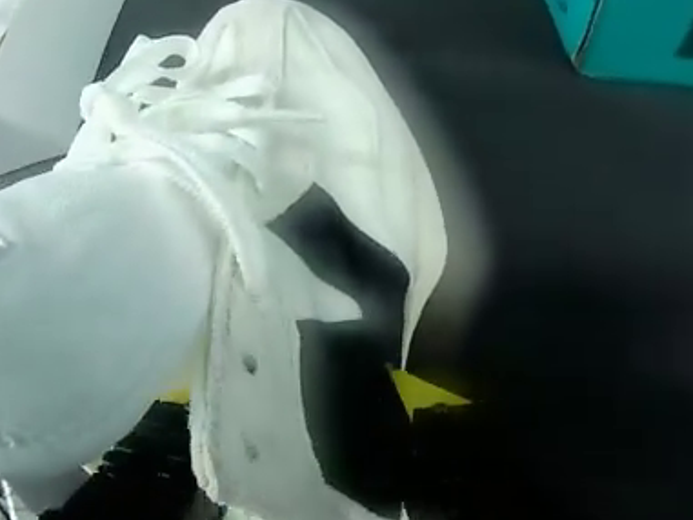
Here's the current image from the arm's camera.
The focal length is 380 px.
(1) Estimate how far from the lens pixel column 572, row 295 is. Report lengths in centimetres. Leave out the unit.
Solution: 13.7
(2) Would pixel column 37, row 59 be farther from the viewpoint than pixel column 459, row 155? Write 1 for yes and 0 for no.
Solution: 1
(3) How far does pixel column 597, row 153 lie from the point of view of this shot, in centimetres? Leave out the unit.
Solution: 13.8
